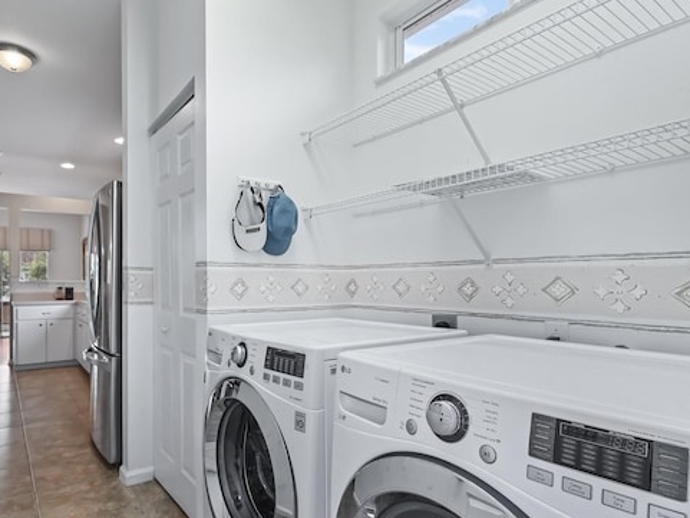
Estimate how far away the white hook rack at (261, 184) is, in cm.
189.6
